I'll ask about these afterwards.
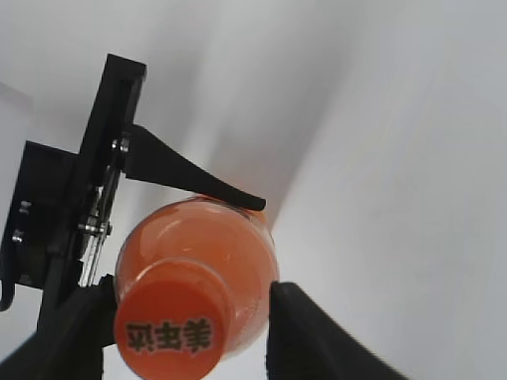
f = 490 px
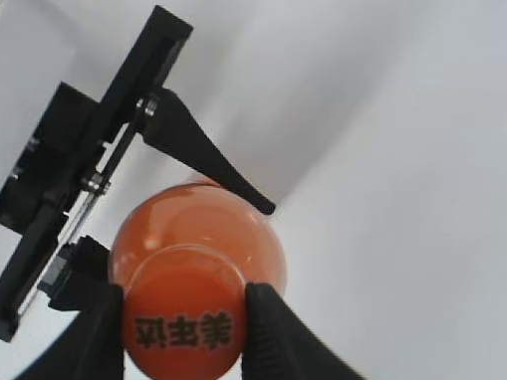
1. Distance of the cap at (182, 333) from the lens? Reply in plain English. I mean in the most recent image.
The range from the camera to the cap at (182, 333) is 4.4 inches.
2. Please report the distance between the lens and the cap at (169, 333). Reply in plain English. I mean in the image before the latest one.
From where the picture was taken, the cap at (169, 333) is about 4.9 inches away.
